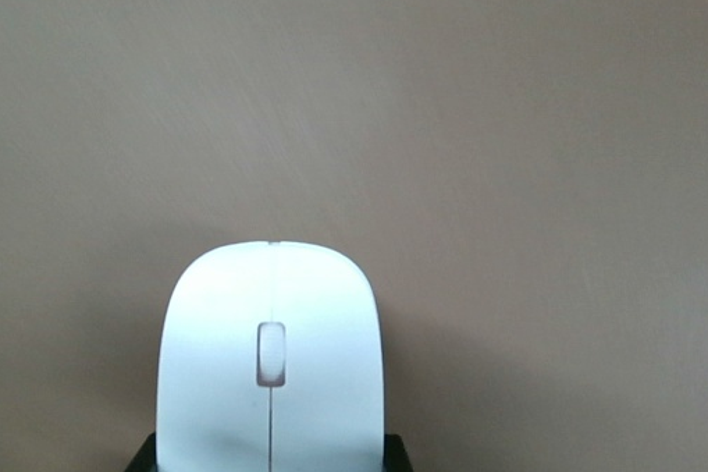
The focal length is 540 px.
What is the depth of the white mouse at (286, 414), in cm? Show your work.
Physical size ≈ 5.6 cm
Endpoints: (157, 414), (381, 414)
Apparent size = 381 − 157 = 224 px
Distance from the camera = focal length × physical size / apparent size = 540 × 5.6 / 224 = 13.5 cm
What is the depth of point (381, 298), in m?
0.18
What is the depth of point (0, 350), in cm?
18.4
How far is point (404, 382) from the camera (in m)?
0.18
